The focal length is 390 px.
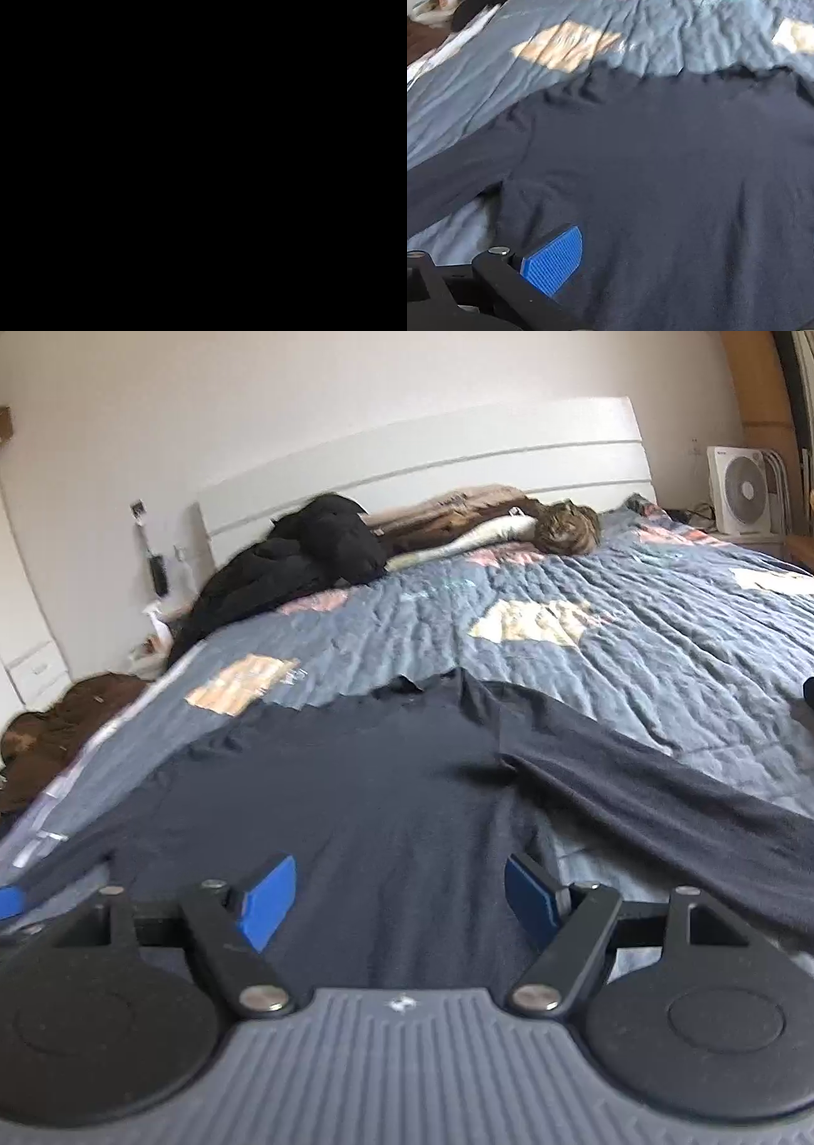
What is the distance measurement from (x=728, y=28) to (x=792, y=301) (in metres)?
0.658

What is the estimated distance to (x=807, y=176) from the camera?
0.374 m

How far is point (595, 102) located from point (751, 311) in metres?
0.360

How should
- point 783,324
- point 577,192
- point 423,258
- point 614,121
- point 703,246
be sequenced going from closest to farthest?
point 423,258, point 783,324, point 703,246, point 577,192, point 614,121

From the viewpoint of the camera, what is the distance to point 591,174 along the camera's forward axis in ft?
1.351

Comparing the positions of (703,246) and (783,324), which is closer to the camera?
(783,324)

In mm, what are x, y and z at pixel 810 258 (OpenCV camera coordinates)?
(164, 82, 291)

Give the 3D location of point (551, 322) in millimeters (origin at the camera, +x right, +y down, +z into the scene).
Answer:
(-12, 30, 71)

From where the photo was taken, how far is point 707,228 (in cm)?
33.9

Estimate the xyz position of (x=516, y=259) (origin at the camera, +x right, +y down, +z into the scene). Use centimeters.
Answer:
(-2.6, 2.5, 10.2)

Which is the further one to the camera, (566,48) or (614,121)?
(566,48)

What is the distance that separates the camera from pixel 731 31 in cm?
75.1

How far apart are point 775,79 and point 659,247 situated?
0.365 metres

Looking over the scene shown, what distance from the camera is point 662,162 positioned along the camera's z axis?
419 mm

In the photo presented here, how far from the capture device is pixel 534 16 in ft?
2.974

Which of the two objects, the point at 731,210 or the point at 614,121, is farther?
the point at 614,121

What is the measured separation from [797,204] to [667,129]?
0.187 meters

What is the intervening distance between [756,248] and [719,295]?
0.194 feet

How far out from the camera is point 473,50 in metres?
0.755

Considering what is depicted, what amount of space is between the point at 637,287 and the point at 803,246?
0.147 m

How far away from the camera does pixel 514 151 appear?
1.476 ft

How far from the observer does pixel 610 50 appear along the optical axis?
0.706 m

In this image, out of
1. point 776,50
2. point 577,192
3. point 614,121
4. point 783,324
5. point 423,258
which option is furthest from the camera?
point 776,50
